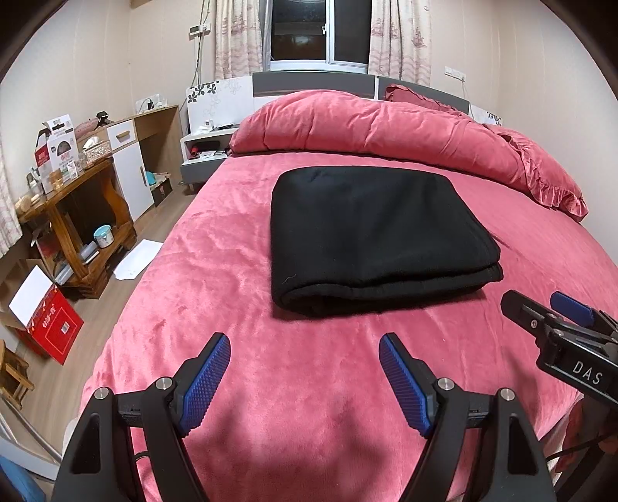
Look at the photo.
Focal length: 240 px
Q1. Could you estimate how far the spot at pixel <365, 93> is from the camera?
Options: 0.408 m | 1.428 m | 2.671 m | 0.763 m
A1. 1.428 m

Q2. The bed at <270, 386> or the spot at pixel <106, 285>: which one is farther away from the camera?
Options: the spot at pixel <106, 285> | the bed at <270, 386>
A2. the spot at pixel <106, 285>

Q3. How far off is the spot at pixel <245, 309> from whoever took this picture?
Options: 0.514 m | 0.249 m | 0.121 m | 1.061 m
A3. 0.249 m

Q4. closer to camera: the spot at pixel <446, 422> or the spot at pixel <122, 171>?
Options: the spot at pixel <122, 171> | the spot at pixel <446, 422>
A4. the spot at pixel <446, 422>

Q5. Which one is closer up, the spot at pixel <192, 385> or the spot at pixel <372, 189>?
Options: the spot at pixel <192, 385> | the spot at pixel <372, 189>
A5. the spot at pixel <192, 385>

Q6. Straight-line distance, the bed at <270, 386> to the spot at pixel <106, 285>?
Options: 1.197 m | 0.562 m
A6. 1.197 m

